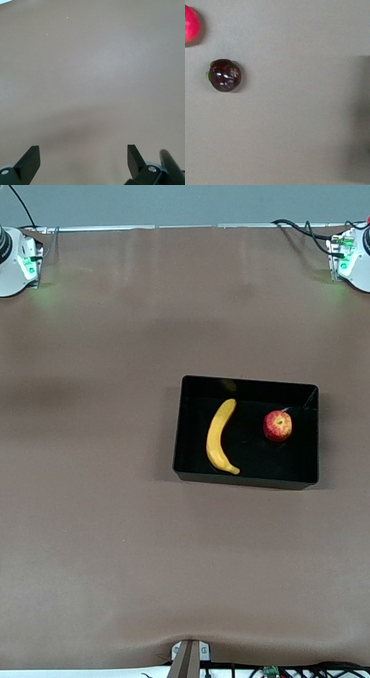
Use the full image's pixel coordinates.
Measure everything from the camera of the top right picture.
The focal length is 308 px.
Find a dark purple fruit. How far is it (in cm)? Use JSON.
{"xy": [224, 75], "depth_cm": 54.7}
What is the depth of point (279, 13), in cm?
57.9
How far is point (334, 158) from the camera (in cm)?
61.6
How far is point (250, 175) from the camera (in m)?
0.628
